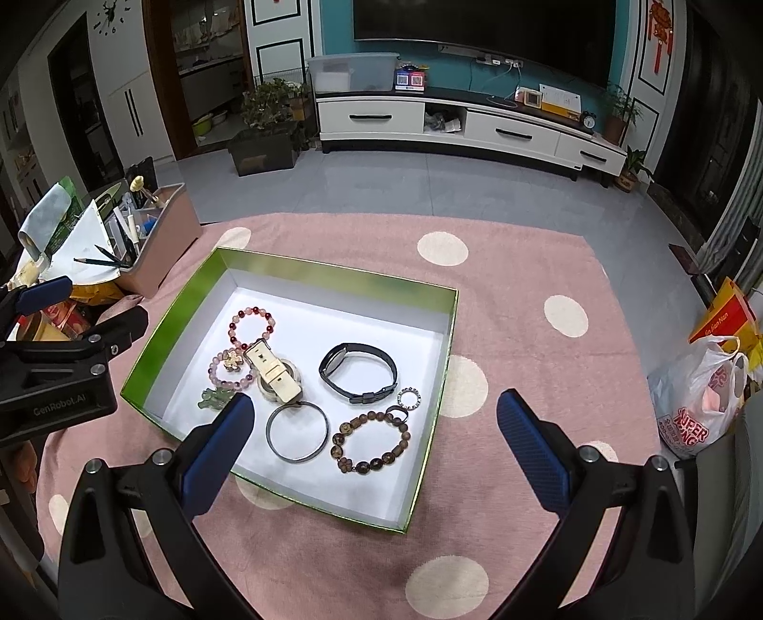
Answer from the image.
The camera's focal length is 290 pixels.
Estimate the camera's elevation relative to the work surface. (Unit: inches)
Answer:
10.7 inches
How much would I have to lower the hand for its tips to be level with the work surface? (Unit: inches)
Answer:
5.8 inches
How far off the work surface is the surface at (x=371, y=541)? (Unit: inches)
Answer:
0.0 inches
